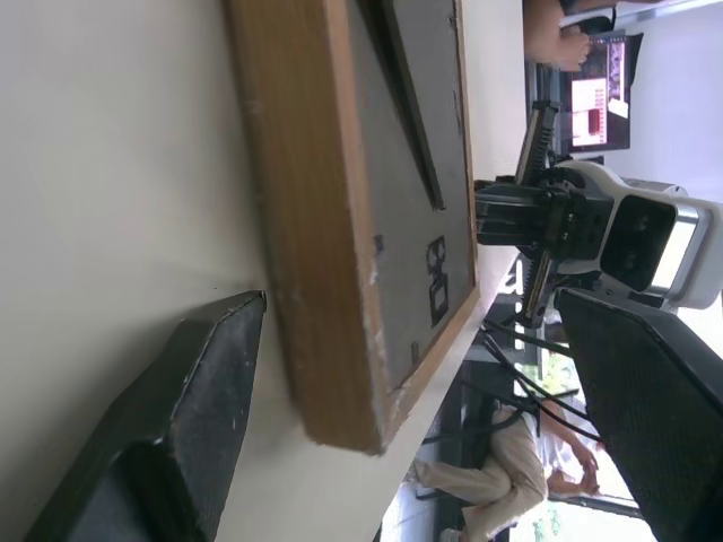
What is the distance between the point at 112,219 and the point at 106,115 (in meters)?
0.017

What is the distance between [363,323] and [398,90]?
0.216 ft

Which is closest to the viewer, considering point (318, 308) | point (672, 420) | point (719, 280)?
point (672, 420)

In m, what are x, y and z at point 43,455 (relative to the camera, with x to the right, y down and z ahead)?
(-0.048, 0.028, 0.066)

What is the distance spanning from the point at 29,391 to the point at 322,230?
5.6cm

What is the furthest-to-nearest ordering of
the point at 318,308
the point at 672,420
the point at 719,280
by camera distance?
the point at 719,280 > the point at 318,308 > the point at 672,420

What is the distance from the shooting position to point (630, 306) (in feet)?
0.257

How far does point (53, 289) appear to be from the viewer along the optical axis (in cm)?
6.6

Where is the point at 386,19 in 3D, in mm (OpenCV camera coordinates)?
(6, -62, 108)

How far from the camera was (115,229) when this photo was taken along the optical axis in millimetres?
74

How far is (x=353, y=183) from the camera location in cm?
8.8

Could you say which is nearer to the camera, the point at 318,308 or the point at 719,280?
the point at 318,308

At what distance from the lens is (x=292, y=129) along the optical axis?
8.9 cm

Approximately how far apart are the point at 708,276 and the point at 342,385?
18.3cm

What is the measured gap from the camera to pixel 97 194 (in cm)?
7.1

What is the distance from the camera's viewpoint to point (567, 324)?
97 millimetres

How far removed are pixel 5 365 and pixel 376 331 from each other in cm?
6.4

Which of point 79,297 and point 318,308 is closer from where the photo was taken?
point 79,297

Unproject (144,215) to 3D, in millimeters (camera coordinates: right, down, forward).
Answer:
(-38, -10, 77)

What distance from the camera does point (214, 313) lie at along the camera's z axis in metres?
0.075

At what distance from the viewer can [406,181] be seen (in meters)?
0.126

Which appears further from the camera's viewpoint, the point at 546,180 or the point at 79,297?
the point at 546,180

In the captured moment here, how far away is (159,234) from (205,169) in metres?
0.015
